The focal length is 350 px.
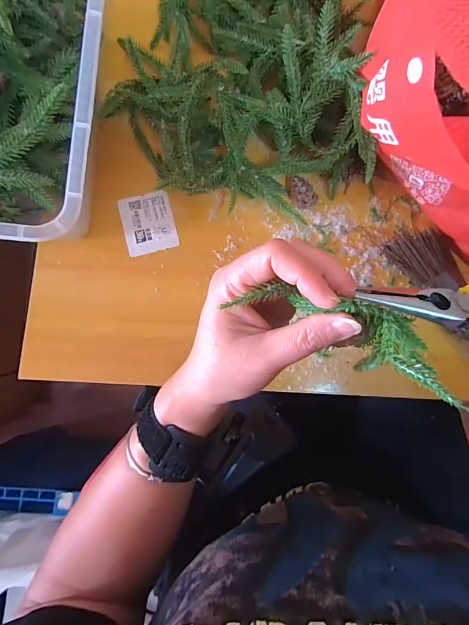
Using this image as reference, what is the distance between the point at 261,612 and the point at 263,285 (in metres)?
0.158

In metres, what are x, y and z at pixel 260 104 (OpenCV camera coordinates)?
(0.023, -0.182, 0.284)

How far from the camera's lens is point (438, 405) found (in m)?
0.401

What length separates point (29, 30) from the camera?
282mm

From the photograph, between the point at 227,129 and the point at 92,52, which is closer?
the point at 92,52

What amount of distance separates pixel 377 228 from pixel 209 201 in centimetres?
17.2

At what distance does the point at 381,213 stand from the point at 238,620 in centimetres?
32.7

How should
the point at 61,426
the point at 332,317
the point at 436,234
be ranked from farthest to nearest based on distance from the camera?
1. the point at 61,426
2. the point at 436,234
3. the point at 332,317

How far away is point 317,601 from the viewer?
0.192 metres

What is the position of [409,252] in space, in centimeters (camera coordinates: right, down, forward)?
(17.1, -6.0, 32.8)

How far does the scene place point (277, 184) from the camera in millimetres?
337

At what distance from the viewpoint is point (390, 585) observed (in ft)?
0.645

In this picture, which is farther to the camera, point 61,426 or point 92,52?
point 61,426

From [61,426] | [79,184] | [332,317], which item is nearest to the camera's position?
[332,317]

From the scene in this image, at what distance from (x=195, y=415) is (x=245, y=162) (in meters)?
0.234

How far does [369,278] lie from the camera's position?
1.118 ft

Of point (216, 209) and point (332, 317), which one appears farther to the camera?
point (216, 209)

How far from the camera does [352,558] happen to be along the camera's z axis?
0.208 metres

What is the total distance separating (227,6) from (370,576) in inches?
17.39

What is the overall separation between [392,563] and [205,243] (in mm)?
269

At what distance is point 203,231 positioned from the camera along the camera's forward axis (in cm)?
33.9

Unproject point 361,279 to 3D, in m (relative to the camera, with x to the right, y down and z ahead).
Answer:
(0.127, -0.035, 0.342)

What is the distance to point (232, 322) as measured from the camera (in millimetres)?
193
